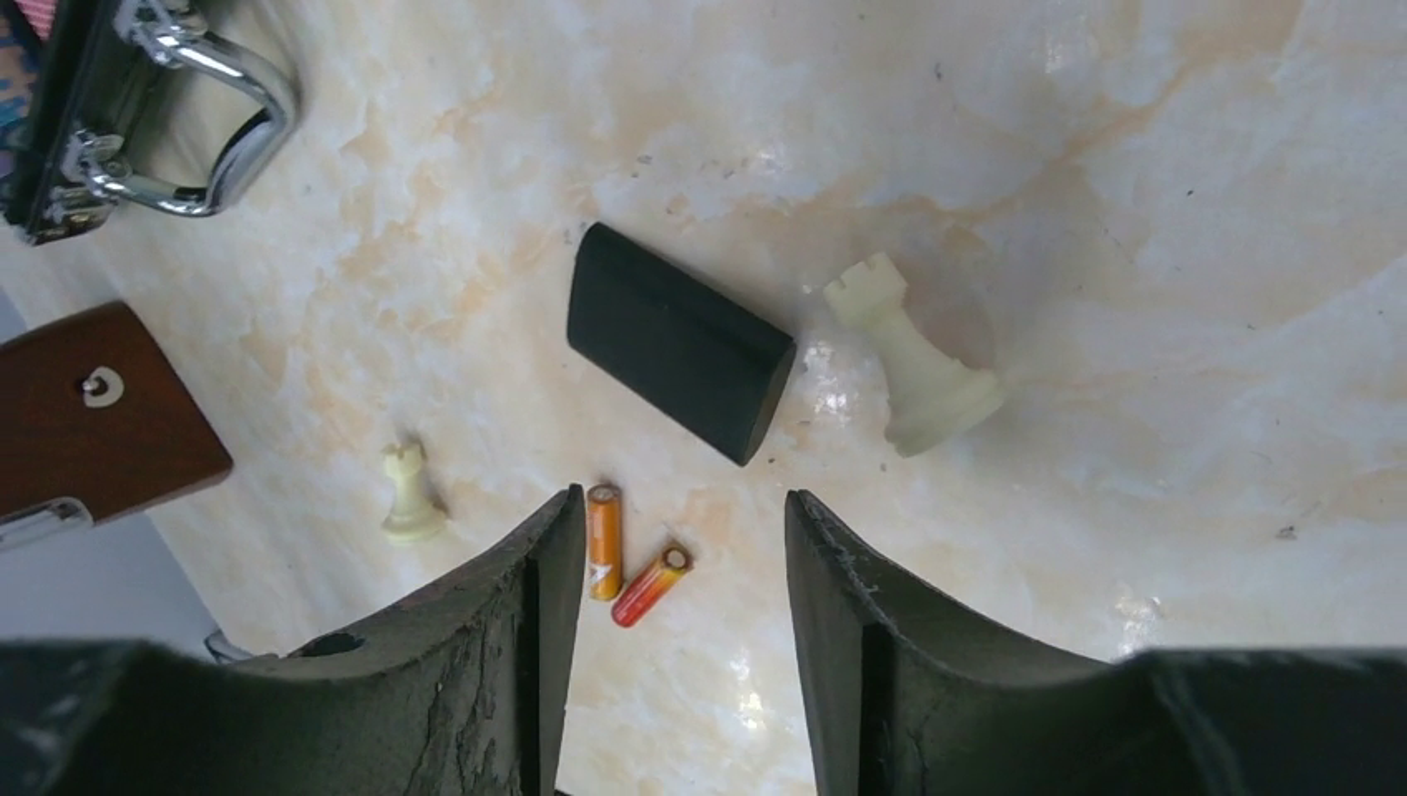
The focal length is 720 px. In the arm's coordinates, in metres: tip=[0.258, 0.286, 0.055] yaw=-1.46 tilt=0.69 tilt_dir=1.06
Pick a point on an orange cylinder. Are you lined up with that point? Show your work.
Orange cylinder: pixel (603, 498)
Spot straight below the gripper: (763, 433)
Error right in the image ≈ -0.056 m
Error up in the image ≈ -0.044 m
Image right, in the arm's axes = (cos(yaw), sin(yaw)) = (cos(-1.46), sin(-1.46)) = (0.111, -0.994)
Image up, in the arm's axes = (-sin(yaw), cos(yaw)) = (0.994, 0.111)
Move = error right * image right + error up * image up = -0.056 * (0.111, -0.994) + (-0.044) * (0.994, 0.111) = (-0.050, 0.051) m
Target = tip + move = (0.258, 0.286) + (-0.050, 0.051) = (0.208, 0.337) m
Distance to move = sqrt((-0.050)^2 + 0.051^2) = 0.071 m
Lined up (within 0.02 m)? 0.071 >= 0.02, so no
